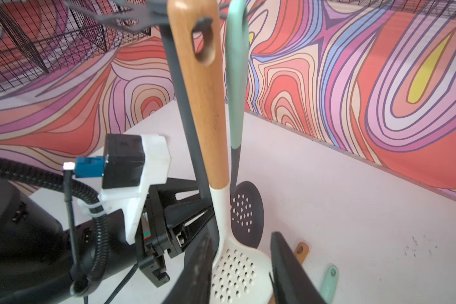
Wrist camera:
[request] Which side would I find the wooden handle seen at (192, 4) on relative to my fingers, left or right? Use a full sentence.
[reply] To center on the wooden handle seen at (192, 4), the arm must translate left.
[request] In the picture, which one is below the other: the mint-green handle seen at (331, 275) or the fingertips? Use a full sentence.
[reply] In the picture, the mint-green handle seen at (331, 275) is below the fingertips.
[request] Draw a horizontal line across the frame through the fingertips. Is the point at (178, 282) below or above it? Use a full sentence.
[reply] In the frame, the point at (178, 282) is below the fingertips.
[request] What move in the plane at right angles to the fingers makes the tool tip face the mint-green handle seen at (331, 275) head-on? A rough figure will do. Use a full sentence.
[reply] Aligning the claw with the mint-green handle seen at (331, 275) in the tool frame takes 172 mm right and 298 mm down.
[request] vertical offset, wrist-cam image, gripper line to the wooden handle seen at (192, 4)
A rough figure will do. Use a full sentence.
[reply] In the eye-in-hand camera, the up/down gap between the gripper's aim and the wooden handle seen at (192, 4) is 97 mm up.
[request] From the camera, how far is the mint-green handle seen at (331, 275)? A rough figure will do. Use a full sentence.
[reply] The mint-green handle seen at (331, 275) is at a depth of 362 mm.
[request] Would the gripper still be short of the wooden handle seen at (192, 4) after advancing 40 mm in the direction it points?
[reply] no
